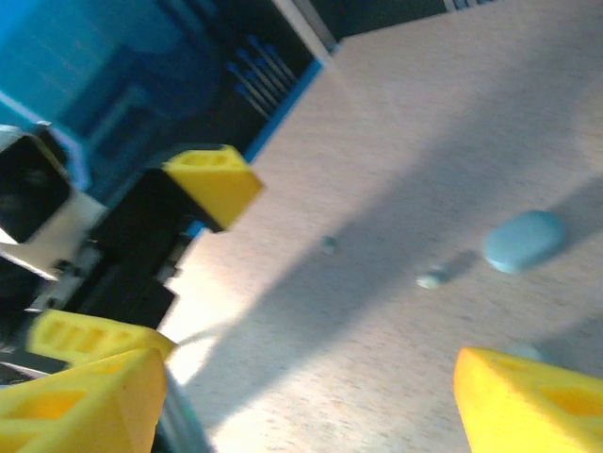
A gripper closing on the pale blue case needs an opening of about 4.1 cm.
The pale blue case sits 29.2 cm from the camera.
